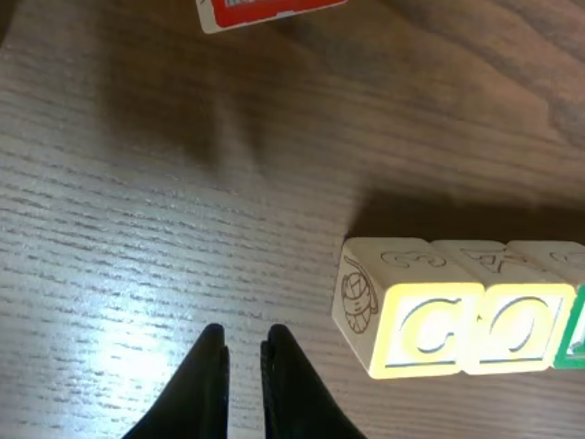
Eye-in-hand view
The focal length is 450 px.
Starting from the middle of the photo, should the arm slide left or right to touch the yellow-faced cube near (407, 297)?

Right

Which vertical edge of the frame is the closest one to the yellow-faced cube near (407, 297), left or right?

Right

